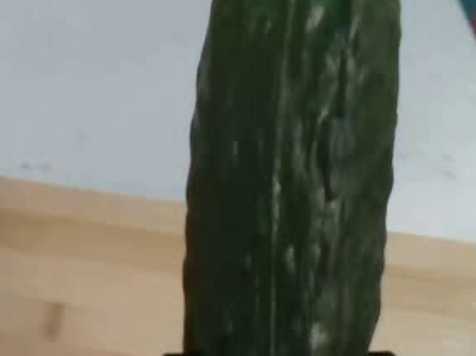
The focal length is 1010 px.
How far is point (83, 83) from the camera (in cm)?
60.6
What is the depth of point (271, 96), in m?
0.15
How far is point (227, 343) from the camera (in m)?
0.17
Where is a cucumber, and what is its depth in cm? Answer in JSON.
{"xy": [291, 133], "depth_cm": 15.4}
